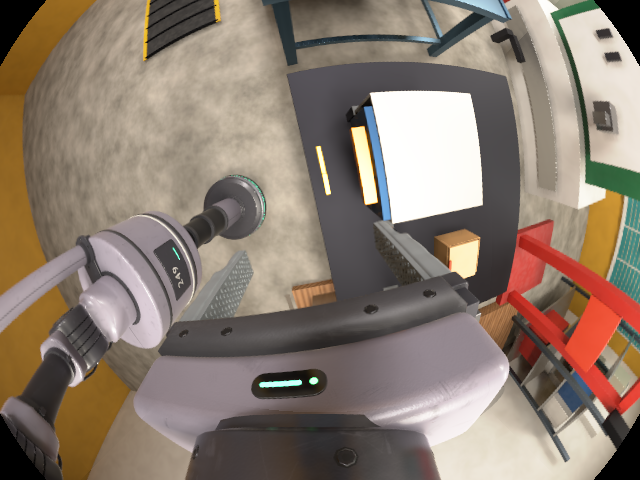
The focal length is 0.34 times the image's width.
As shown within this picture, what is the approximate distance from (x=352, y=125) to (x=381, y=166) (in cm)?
19.2

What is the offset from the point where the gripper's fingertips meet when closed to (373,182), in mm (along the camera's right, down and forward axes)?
(130, -139, 294)

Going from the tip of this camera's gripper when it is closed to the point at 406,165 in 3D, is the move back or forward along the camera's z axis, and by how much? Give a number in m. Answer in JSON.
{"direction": "forward", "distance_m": 0.254}

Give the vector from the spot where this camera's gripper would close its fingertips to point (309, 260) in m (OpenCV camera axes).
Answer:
(-0.076, 0.156, 1.558)

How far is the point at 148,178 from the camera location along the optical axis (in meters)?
1.44

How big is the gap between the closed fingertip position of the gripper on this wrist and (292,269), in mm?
1612

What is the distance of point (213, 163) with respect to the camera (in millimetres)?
1446

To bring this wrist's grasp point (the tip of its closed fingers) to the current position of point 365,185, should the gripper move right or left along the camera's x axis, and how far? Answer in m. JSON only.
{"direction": "right", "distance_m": 0.111}

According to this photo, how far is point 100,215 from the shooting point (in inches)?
59.07

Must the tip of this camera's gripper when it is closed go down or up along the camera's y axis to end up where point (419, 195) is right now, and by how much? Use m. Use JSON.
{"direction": "up", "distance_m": 0.111}

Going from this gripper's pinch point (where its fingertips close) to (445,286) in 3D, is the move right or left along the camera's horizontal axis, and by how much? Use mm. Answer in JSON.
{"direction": "right", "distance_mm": 51}

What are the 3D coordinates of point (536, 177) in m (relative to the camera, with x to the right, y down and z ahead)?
(2.154, -0.622, 1.354)

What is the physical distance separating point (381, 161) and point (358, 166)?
0.05 metres

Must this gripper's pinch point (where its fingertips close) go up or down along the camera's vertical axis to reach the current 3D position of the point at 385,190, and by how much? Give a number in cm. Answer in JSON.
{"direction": "up", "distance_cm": 11.7}

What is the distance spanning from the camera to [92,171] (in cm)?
133.0

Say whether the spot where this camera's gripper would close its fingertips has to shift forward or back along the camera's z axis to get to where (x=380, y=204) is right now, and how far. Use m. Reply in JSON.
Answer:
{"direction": "forward", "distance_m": 0.294}

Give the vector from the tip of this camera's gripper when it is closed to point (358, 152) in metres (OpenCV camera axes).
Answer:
(0.093, -0.202, 0.269)

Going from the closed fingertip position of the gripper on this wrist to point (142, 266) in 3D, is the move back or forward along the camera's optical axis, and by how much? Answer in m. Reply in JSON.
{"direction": "forward", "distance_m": 0.185}

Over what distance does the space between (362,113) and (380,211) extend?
0.749 ft

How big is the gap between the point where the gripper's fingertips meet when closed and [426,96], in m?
0.46
